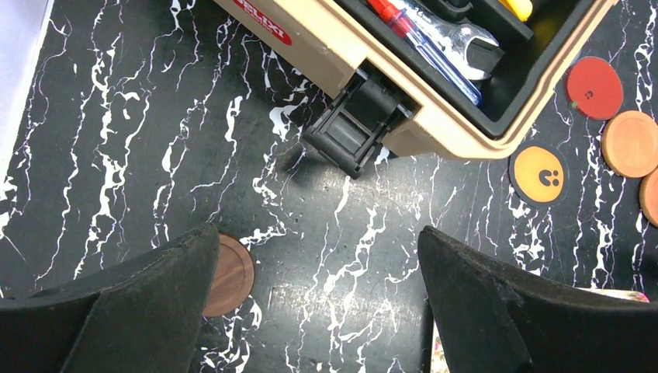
### In gripper-forward terms, how far away is the screwdriver located at x=393, y=15 from the tips? Roughly is fine. Use a full sentence.
Looking down the gripper's axis, the fingertips are behind the screwdriver located at x=393, y=15 by 18cm.

### In gripper-forward terms, how far away is the yellow-orange coaster located at x=538, y=163 from the tips? Roughly is fine. Use a full sentence.
Looking down the gripper's axis, the fingertips are behind the yellow-orange coaster located at x=538, y=163 by 22cm.

### In gripper-forward terms, how far away is the wrench located at x=453, y=36 from the tips? Roughly is fine. Use a full sentence.
Looking down the gripper's axis, the fingertips are behind the wrench located at x=453, y=36 by 19cm.

### In gripper-forward terms, how far away is the tan toolbox located at x=325, y=34 from the tips? Roughly is fine. Use a full sentence.
Looking down the gripper's axis, the fingertips are behind the tan toolbox located at x=325, y=34 by 13cm.

### Left or right of the gripper: the yellow-orange coaster located at x=538, y=163? Use a full sentence.
Aligning the TCP with the yellow-orange coaster located at x=538, y=163 requires a shift to the right.

### I need to line up with the wrench located at x=453, y=36. How far sideways? Roughly is fine. Use a full sentence.
Measured sideways from the fingers, the position of the wrench located at x=453, y=36 is 11cm right.

